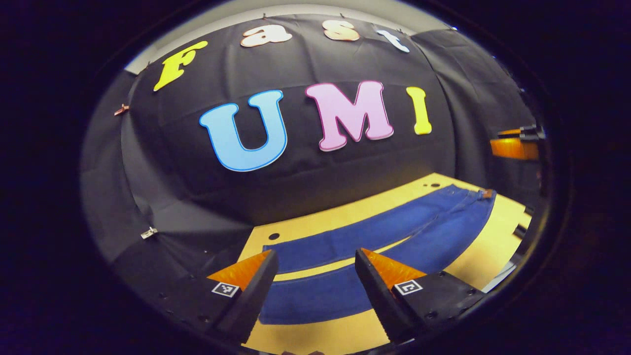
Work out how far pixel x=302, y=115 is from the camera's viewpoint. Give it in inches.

It's roughly 22.0 inches from the lens.

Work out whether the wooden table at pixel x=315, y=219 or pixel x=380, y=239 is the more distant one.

The wooden table at pixel x=315, y=219 is further.

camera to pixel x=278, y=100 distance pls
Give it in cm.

Around 51.1 centimeters.

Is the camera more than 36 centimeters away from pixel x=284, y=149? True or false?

true

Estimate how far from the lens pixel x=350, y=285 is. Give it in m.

0.280 meters or so.

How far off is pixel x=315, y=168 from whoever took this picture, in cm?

The depth is 64.4 centimeters.

